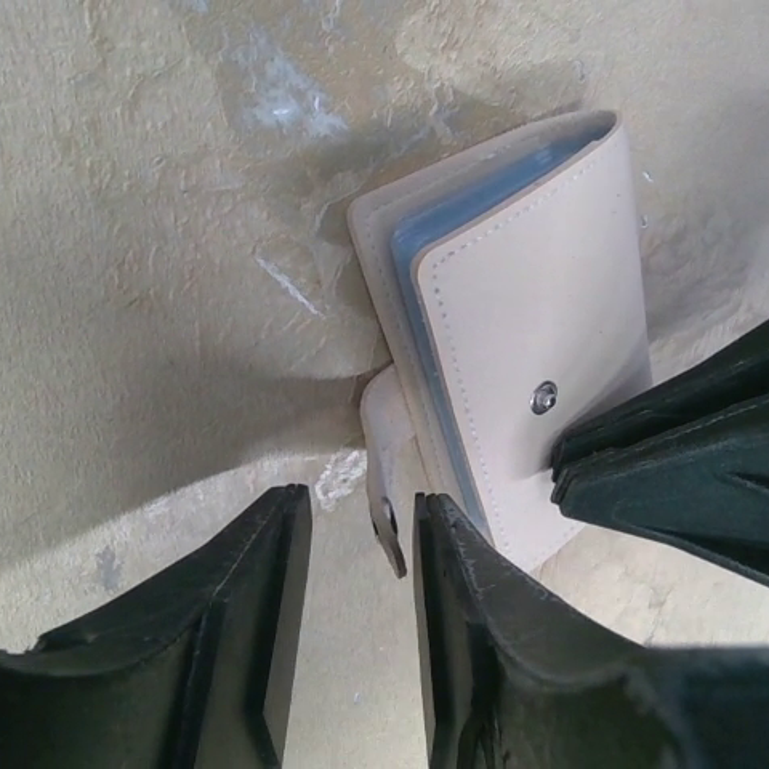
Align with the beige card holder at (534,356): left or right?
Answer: right
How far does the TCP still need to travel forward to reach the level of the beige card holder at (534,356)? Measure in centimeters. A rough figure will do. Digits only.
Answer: 4
